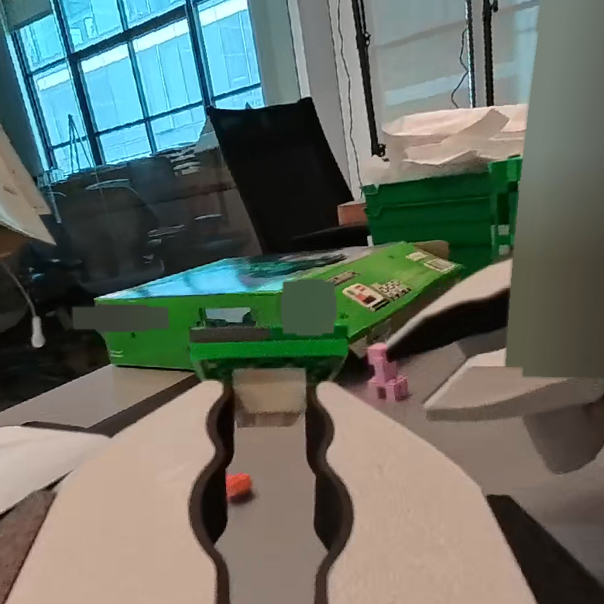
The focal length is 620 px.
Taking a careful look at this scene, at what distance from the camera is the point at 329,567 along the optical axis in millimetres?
77

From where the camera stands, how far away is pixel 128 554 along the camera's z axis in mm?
77

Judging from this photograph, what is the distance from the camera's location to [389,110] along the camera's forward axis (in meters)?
4.765

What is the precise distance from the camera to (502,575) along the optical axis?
0.251 ft

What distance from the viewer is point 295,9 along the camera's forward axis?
4575mm

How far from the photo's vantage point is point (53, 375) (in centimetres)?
324.1

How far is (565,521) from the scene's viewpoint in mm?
275

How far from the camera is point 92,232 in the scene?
391.8 centimetres

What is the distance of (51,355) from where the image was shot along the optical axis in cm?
341.7
